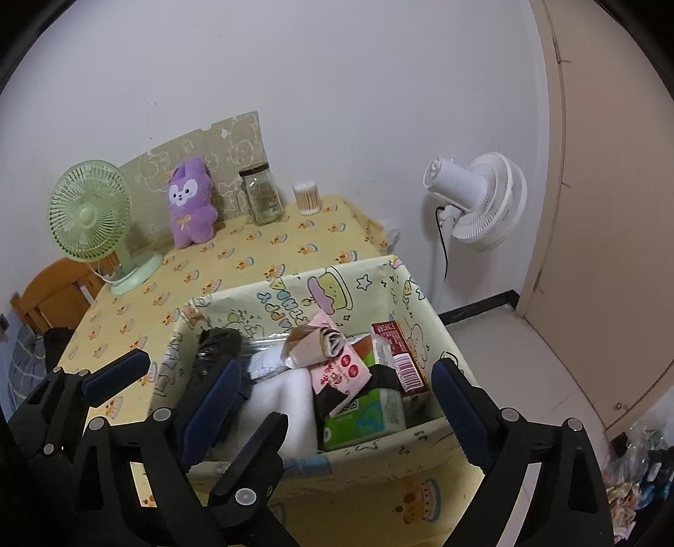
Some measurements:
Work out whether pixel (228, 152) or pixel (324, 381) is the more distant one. pixel (228, 152)
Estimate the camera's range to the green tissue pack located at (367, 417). 13.8cm
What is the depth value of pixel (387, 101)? 55.7cm
